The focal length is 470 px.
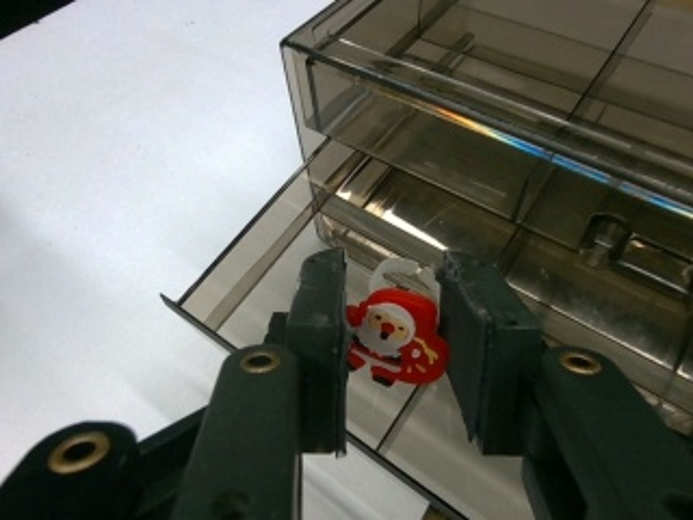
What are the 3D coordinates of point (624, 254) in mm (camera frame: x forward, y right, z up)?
(110, 66, 1)

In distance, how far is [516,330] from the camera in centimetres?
7.2

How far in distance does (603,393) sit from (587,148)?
6.6cm

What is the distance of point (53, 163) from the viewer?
10.63 inches

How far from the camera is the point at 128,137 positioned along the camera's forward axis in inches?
10.93

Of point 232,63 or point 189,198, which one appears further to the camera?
point 232,63

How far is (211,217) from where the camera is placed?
240 millimetres

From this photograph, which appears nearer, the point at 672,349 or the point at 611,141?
the point at 611,141

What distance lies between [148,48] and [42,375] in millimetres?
233

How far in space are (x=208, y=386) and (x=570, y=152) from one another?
156 millimetres

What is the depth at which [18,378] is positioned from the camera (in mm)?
199

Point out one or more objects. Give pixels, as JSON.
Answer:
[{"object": "pulled-out drawer", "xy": [254, 284]}]

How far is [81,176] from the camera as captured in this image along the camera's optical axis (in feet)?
0.861

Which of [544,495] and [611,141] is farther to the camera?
[611,141]

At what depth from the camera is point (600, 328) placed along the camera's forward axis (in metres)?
0.187

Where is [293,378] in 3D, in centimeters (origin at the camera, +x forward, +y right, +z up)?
(6.7, -0.8, -1.7)

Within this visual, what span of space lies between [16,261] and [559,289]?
256 millimetres

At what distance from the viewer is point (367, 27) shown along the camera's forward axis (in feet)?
0.493
